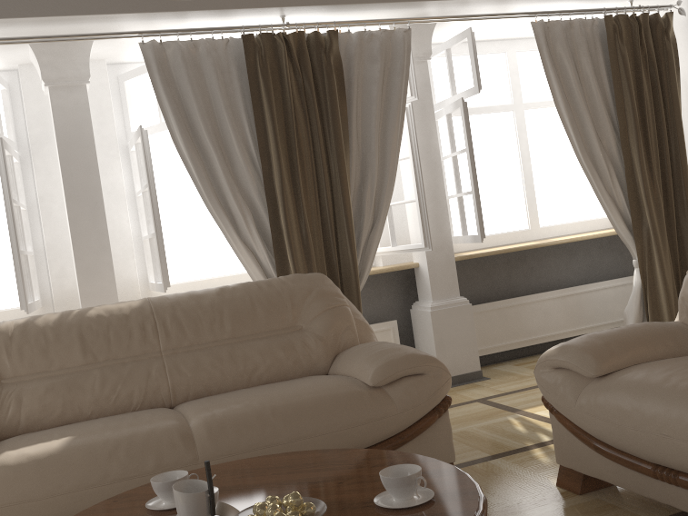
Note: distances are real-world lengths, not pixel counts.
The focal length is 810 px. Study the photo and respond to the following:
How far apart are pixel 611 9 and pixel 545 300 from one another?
199 centimetres

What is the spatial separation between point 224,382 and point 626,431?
1656 mm

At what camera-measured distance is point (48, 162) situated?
15.5 ft

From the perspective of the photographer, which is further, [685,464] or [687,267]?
[687,267]

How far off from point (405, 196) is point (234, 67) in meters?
1.50

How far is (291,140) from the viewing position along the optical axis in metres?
4.39

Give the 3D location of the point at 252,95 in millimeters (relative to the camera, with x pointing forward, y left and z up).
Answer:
(4334, 495, 875)

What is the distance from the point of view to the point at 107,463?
9.10 feet

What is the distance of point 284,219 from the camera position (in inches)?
169

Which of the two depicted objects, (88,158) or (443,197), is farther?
(443,197)

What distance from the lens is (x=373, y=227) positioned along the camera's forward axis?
15.4ft

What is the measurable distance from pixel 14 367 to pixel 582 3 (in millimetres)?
4016

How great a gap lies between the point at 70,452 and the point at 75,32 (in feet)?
7.80

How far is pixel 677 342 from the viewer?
292cm

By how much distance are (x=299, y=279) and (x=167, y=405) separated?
861 millimetres

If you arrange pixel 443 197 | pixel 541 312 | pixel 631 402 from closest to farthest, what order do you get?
pixel 631 402 < pixel 443 197 < pixel 541 312

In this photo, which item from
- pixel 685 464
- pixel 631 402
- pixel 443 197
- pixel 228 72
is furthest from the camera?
pixel 443 197

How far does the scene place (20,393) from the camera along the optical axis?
3.18 metres

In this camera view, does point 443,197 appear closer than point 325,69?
No

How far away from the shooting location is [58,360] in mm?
3309

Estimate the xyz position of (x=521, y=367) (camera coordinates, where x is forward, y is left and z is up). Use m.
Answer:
(5.42, -1.19, -0.73)

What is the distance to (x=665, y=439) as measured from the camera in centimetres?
242

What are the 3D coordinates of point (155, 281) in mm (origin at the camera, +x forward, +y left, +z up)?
(4673, 1095, -135)
